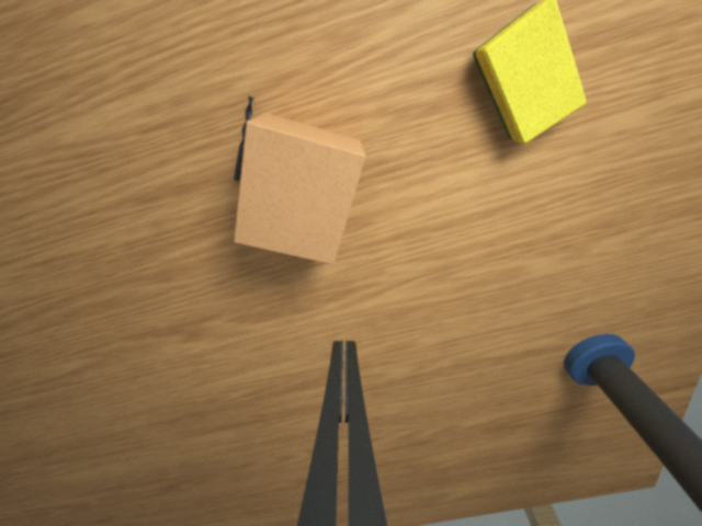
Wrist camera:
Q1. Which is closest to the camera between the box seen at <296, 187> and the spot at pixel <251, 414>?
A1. the box seen at <296, 187>

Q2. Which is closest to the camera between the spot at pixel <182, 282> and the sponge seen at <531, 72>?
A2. the sponge seen at <531, 72>

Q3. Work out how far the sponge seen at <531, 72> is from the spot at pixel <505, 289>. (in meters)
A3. 0.247 m

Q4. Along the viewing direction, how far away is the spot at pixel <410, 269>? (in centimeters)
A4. 38.6 cm

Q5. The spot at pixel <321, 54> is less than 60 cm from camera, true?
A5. yes

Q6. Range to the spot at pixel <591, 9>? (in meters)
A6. 0.263 m

